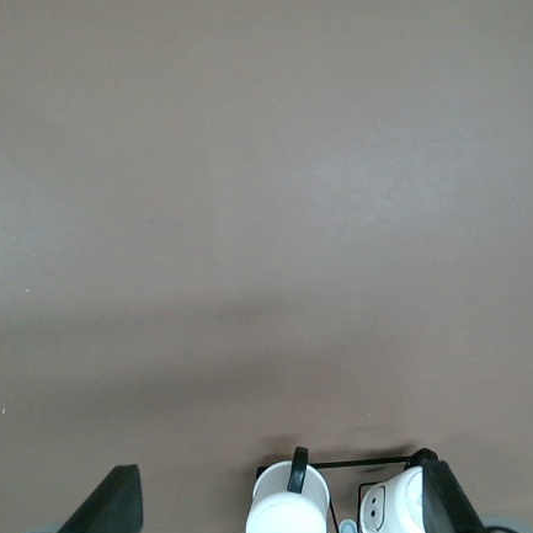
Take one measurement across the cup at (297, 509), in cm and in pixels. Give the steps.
Physical size ≈ 8.0 cm
Edge pixels: (252, 506), (327, 512)
Size in the image = √((327 − 252)² + (512 − 506)²) = 75 px
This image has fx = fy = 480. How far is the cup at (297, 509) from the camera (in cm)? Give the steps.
Depth = focal length × physical size ÷ size in the image = 480 × 8.0 ÷ 75 = 51.2 cm
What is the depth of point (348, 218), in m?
0.60
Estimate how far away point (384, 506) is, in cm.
52.5
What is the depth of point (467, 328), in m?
0.62
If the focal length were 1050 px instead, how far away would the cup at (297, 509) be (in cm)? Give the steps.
Depth = focal length × physical size ÷ size in the image = 1050 × 8.0 ÷ 75 = 112.0 cm
